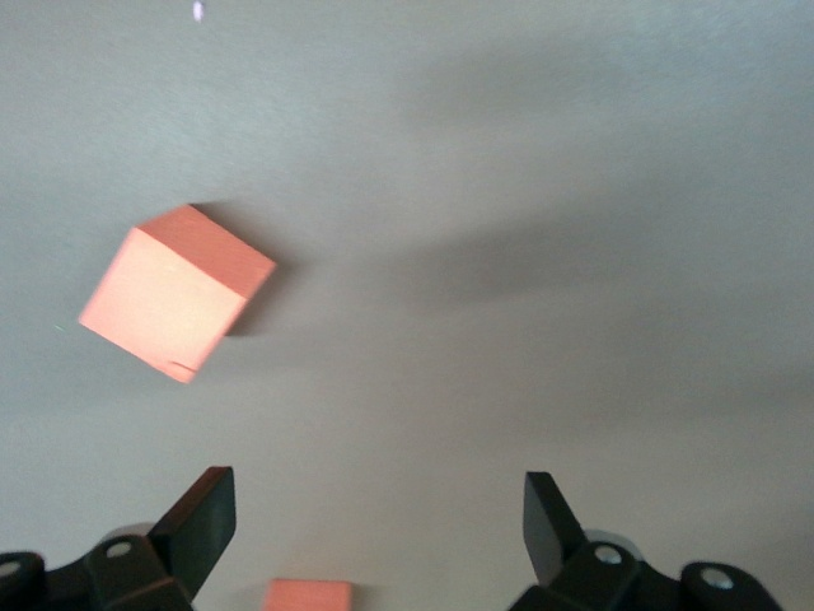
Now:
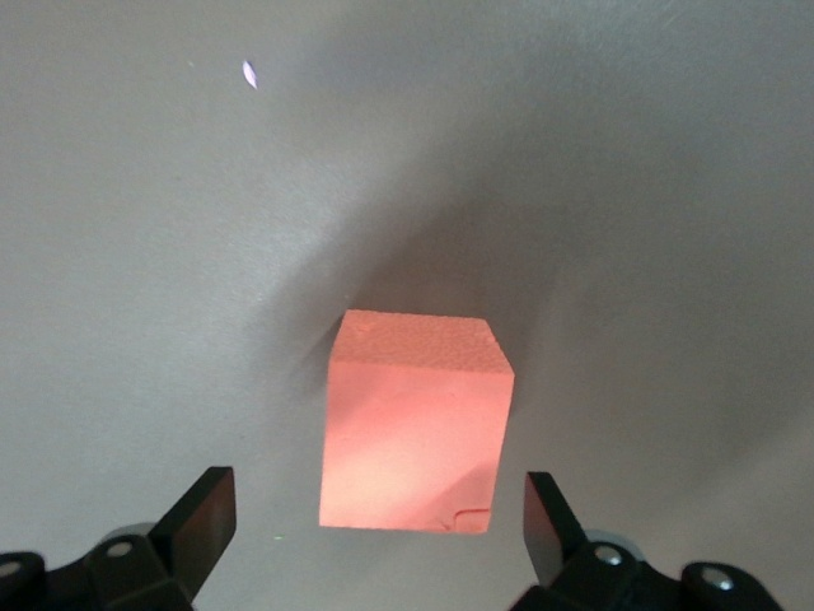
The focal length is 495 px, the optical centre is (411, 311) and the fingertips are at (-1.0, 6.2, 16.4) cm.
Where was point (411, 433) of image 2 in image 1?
[164, 298]
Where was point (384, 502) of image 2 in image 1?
[127, 330]
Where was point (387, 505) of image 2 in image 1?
[128, 333]
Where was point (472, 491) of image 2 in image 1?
[186, 353]
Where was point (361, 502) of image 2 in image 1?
[113, 322]
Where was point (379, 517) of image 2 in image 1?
[120, 338]
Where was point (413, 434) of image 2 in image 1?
[166, 299]
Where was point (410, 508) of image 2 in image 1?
[141, 342]
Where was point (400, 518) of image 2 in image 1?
[132, 345]
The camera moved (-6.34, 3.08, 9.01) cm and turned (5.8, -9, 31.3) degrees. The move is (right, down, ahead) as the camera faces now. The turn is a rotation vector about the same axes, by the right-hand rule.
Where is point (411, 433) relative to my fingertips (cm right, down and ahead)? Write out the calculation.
Match in image 1: (164, 298)
Lens distortion: small
With the camera's turn undone = (164, 298) rotated by (-5.8, 9, -31.3) degrees = (289, 450)
Disparity in x = 289 - 411 = -122 px
Pixels from centre = 289 - 411 = -122 px
Depth = (focal length * move right - pixels from centre * move ahead) / disparity = (495 * (-6.34) - (-122) * 9.01) / (-122) = (-3138.3 - (-1099.22)) / (-122) = -2039.08 / (-122) = 16.7 cm
Right of the camera = (x - centre x) * depth / focal length = (411 - 411) * 16.7 / 495 = 0.0 cm
Down from the camera = (y - centre y) * depth / focal length = (433 - 311) * 16.7 / 495 = 4.1 cm
From the fingertips = (right, down, depth) - fingertips = (0.0, 4.1, 16.7) - (-1.0, 6.2, 16.4) = (1.0, -2.1, 0.3) cm
Between the fingers? no
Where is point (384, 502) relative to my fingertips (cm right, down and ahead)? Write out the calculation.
Match in image 1: (127, 330)
Lens distortion: small
With the camera's turn undone = (127, 330) rotated by (-5.8, 9, -31.3) degrees = (275, 494)
Disparity in x = 275 - 384 = -109 px
Pixels from centre = 275 - 411 = -136 px
Depth = (focal length * move right - pixels from centre * move ahead) / disparity = (495 * (-6.34) - (-136) * 9.01) / (-109) = (-3138.3 - (-1225.36)) / (-109) = -1912.94 / (-109) = 17.5 cm
Right of the camera = (x - centre x) * depth / focal length = (384 - 411) * 17.5 / 495 = -1.0 cm
Down from the camera = (y - centre y) * depth / focal length = (502 - 311) * 17.5 / 495 = 6.8 cm
From the fingertips = (right, down, depth) - fingertips = (-1.0, 6.8, 17.5) - (-1.0, 6.2, 16.4) = (0.0, 0.6, 1.1) cm
Between the fingers? maybe
